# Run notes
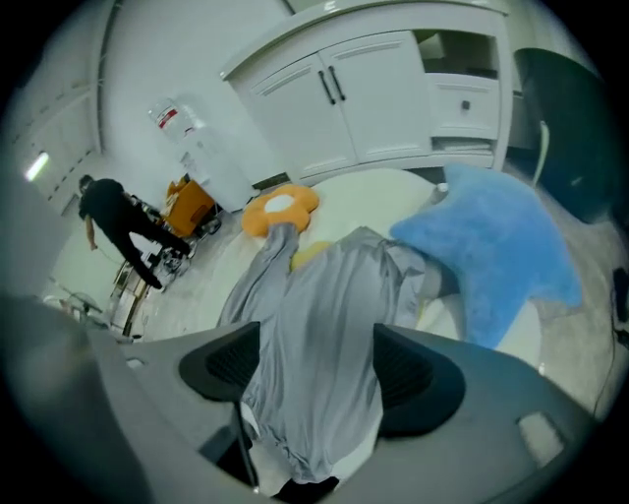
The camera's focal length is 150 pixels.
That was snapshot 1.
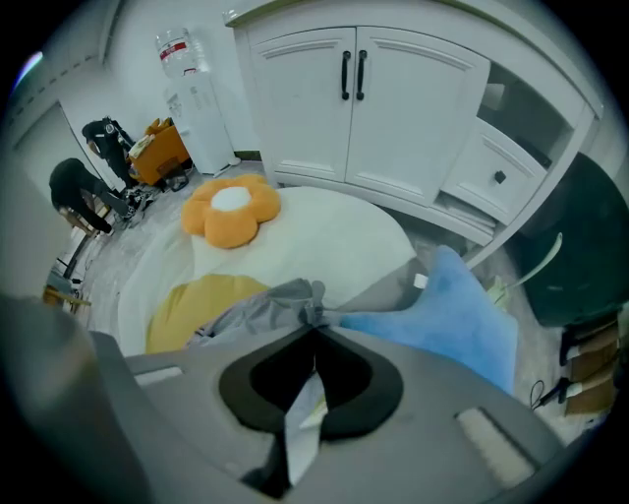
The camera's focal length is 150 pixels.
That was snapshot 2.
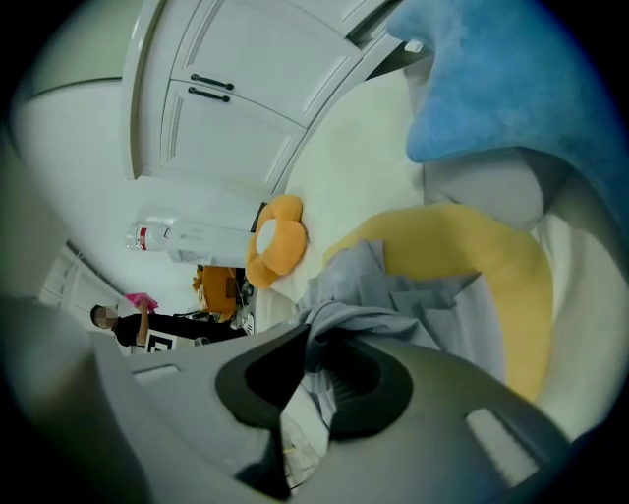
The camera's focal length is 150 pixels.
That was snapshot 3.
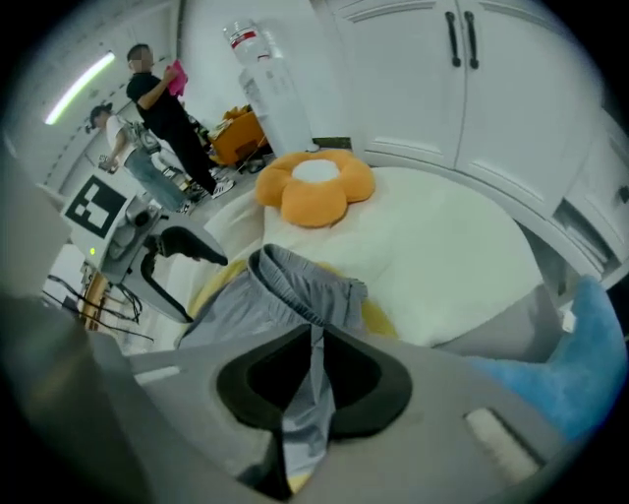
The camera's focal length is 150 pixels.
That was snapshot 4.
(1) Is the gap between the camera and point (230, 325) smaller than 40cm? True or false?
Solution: true
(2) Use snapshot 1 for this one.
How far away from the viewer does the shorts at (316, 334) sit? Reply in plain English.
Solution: 21.7cm, roughly.
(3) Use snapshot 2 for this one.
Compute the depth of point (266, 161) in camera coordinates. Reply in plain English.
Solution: 52.0cm or so.
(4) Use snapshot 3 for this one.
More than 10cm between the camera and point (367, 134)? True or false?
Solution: true
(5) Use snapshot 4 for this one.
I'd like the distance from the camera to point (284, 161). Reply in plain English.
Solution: About 37.2cm from the camera.
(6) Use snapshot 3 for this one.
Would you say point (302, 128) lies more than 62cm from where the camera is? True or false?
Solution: false
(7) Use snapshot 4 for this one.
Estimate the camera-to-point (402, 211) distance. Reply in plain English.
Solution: It's 26.7cm away.
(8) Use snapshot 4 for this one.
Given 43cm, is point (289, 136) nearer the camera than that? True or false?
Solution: false
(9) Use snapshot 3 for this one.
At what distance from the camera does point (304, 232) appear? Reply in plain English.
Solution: I'd estimate 36.5cm.
